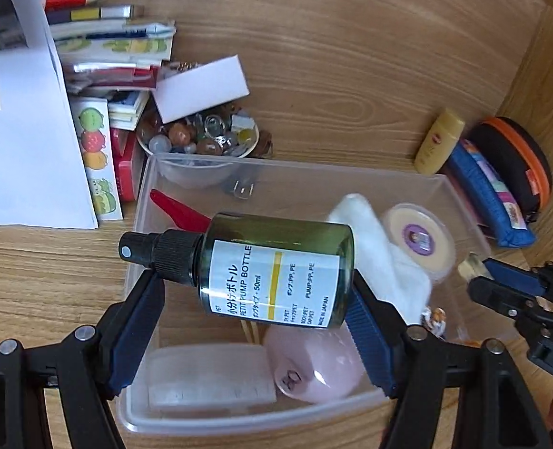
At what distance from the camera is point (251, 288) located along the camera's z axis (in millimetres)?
96

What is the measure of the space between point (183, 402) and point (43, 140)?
0.17 meters

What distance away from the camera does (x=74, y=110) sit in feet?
0.47

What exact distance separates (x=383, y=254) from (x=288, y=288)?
74 mm

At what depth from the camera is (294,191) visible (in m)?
0.22

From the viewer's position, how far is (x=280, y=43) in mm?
248

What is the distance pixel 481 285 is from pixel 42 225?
0.34 meters

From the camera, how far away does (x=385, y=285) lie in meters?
0.14

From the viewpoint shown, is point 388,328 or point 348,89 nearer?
point 388,328

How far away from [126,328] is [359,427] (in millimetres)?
178

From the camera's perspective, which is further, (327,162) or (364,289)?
(327,162)

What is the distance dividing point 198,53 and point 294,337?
25.4 centimetres

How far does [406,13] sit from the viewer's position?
0.23 metres

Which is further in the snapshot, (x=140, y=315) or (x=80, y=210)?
(x=80, y=210)

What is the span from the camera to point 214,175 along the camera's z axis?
0.652ft

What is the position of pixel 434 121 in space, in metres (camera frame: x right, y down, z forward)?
(0.236, -0.146, 0.367)

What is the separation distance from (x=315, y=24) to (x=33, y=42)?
247 mm

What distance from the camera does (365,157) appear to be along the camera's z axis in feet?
1.25

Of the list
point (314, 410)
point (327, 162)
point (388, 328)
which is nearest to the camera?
point (388, 328)

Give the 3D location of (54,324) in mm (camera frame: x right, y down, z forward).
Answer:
(-152, 75, 153)

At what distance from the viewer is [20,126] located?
0.12 meters

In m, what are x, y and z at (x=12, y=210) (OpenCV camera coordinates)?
(-0.222, -0.006, 0.172)

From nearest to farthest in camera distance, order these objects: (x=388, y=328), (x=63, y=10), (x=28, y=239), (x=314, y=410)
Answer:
(x=388, y=328) < (x=314, y=410) < (x=63, y=10) < (x=28, y=239)
